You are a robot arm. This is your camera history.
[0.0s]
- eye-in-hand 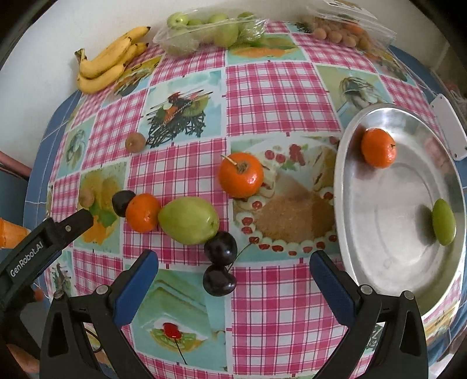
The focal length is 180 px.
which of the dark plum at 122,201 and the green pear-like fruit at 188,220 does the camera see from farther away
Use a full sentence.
Of the dark plum at 122,201 and the green pear-like fruit at 188,220, the more remote from the camera is the dark plum.

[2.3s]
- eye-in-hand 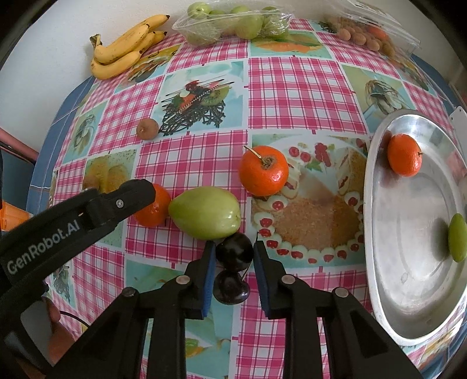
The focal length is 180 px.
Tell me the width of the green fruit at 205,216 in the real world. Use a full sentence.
Width-wise, the green fruit at 205,216 comes in at 48mm.

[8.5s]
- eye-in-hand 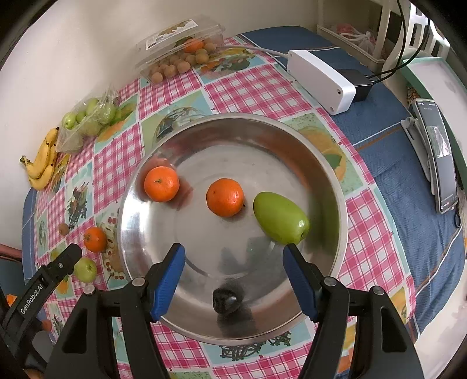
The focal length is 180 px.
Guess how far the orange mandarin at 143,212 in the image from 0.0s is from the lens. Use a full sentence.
From where the picture was taken, the orange mandarin at 143,212 in the image from 0.0s is about 141mm away.

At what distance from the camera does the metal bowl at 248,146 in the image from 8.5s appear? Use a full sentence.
The metal bowl at 248,146 in the image from 8.5s sits 194mm from the camera.

